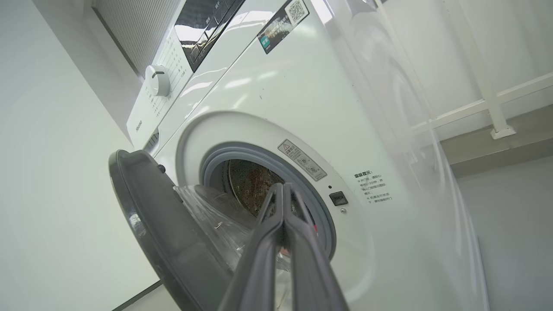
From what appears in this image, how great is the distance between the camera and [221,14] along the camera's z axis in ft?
0.802

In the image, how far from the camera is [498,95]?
30.43 inches

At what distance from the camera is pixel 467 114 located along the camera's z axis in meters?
0.817

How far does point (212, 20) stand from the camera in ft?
0.836

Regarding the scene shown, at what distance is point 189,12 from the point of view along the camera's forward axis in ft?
0.889

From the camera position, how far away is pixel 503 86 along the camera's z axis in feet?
2.460
